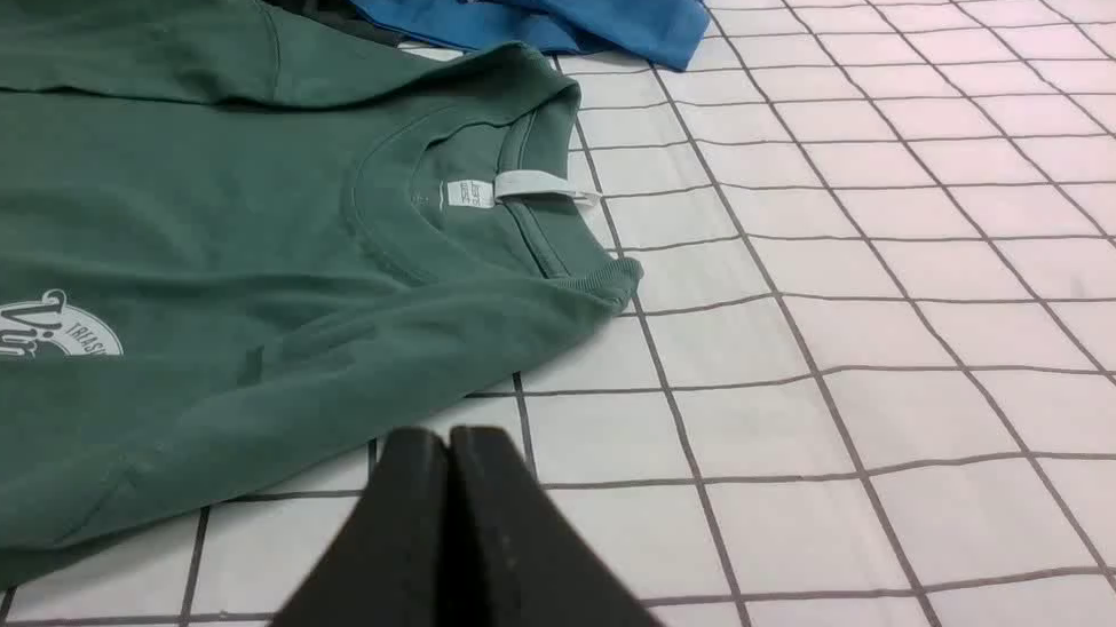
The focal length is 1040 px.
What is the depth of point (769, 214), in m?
0.426
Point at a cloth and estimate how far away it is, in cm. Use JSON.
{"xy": [568, 13], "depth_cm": 56.4}
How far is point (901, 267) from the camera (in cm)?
39.3
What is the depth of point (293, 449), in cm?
30.9
